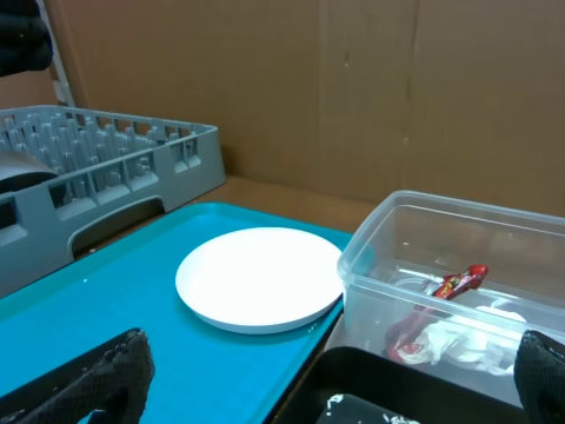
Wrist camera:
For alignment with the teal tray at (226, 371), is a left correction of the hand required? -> yes
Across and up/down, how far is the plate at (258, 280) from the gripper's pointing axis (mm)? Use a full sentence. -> To center the plate at (258, 280) on the tool axis, the gripper moves 84 mm left and 175 mm down.
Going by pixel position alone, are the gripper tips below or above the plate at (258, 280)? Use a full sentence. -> The gripper tips appear below the plate at (258, 280) in the photo.
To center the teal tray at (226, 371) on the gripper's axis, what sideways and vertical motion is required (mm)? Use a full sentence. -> The in-plane displacement from the gripper axis to the teal tray at (226, 371) amounts to 89 mm left and 182 mm down.
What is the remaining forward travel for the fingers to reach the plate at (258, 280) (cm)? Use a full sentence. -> Along the tool axis, the plate at (258, 280) sits beyond the tool tip by 28.0 cm.
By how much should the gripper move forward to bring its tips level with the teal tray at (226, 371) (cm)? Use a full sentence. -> Along the gripper's pointing direction, the teal tray at (226, 371) lies ahead of the fingertips by 16.0 cm.
